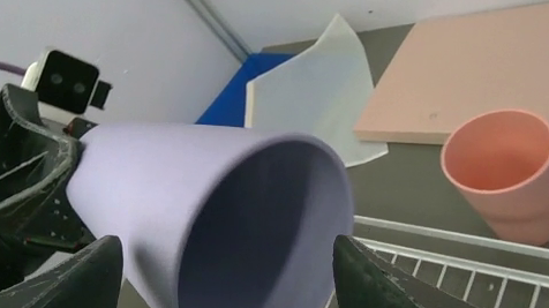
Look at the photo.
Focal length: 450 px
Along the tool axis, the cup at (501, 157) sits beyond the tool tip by 8 in.
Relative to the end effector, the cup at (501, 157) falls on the right.
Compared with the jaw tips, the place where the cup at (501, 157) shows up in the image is higher.
